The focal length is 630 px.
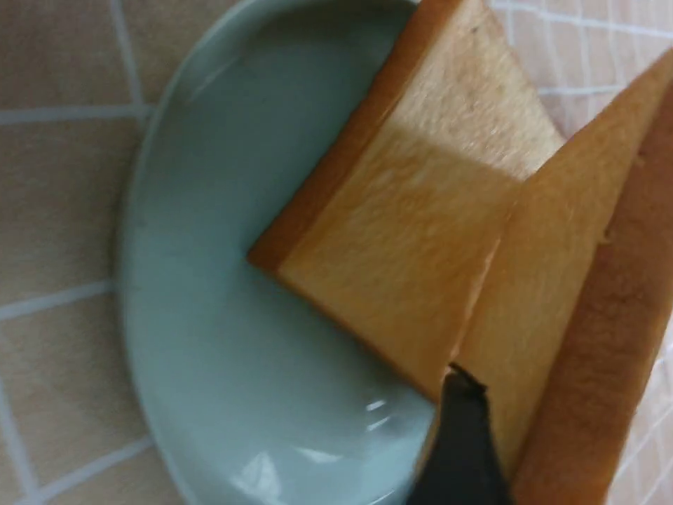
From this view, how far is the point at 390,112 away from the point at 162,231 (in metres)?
0.070

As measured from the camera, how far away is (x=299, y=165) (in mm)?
178

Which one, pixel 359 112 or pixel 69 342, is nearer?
pixel 69 342

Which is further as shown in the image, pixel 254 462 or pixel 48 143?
pixel 254 462

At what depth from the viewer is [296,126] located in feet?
0.585

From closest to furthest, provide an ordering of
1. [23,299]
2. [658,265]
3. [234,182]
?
[658,265] < [23,299] < [234,182]

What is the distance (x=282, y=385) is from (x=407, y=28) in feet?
0.368

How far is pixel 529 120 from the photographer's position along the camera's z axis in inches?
8.96

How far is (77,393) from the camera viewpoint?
148 millimetres

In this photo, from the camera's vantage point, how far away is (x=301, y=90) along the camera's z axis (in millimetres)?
179

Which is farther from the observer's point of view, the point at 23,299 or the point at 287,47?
the point at 287,47

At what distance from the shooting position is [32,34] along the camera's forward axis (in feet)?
0.455

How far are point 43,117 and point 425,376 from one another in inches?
4.68

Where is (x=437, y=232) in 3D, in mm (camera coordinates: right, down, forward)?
(31, -6, 190)

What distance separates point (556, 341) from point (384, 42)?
0.121 m

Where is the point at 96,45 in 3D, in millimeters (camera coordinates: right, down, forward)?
(-54, -47, 149)

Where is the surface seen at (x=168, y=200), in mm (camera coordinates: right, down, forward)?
(-41, -13, 159)

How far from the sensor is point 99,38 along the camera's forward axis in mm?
150

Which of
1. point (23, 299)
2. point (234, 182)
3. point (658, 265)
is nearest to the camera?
point (658, 265)

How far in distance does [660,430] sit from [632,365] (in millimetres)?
368

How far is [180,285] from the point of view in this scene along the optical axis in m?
0.160

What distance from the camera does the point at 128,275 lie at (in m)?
0.152

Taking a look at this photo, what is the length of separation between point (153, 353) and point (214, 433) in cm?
2.8
